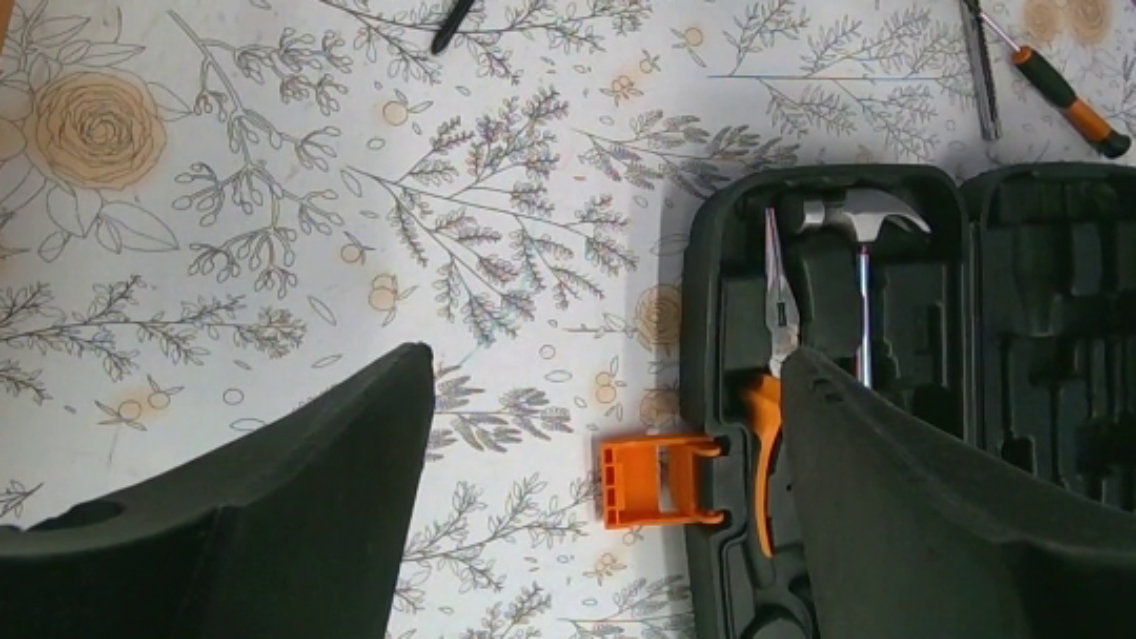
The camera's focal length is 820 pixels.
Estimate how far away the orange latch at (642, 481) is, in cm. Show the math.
Real span ≈ 4.0 cm
Endpoints: (602, 483), (699, 479)
Apparent span = √((699 - 602)² + (483 - 479)²) = 97 px
Distance = focal length · real span / apparent span = 820 · 4.0 / 97 = 33.8 cm
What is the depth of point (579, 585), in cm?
34.0
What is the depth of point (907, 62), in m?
0.41
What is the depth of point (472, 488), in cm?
32.0
